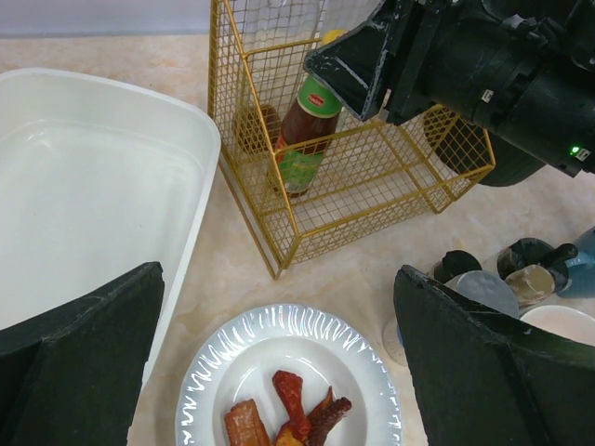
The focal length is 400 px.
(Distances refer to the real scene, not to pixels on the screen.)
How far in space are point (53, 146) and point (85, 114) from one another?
56 millimetres

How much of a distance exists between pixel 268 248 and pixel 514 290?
25.7 centimetres

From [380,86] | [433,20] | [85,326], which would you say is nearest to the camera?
[85,326]

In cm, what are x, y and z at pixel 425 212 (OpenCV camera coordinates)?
(17.4, -1.5, 56.0)

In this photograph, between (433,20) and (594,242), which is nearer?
(433,20)

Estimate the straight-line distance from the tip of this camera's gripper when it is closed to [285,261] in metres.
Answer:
0.264

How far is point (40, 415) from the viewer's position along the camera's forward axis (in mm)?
71

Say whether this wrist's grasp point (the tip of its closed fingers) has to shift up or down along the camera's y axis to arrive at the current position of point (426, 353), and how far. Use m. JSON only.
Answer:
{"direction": "down", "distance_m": 0.019}

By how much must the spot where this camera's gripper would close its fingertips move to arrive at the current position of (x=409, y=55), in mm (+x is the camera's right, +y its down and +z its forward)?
(76, -121, 98)

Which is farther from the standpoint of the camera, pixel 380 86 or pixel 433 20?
pixel 380 86

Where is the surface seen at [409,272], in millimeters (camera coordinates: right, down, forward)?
(37, 17, 136)

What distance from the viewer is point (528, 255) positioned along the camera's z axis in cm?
41.7

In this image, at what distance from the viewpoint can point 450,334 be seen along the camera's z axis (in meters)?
0.103

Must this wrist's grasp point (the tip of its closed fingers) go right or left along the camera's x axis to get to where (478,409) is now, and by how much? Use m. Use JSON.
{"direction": "right", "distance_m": 0.048}

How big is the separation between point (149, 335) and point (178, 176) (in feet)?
1.277

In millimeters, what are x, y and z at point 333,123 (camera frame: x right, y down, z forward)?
(32, -92, 371)

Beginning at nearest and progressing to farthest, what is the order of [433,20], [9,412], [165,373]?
1. [9,412]
2. [433,20]
3. [165,373]

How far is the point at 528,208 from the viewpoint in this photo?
1.976 feet

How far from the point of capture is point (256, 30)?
26.21 inches

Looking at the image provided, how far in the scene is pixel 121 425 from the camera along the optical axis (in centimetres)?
10.9

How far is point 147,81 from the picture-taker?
0.571 metres

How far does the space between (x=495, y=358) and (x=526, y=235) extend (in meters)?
0.568

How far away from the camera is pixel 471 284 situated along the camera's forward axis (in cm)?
33.9

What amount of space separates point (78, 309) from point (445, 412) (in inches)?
3.79

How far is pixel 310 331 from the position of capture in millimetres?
409

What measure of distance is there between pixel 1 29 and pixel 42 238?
374mm

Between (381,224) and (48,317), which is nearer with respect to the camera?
(48,317)
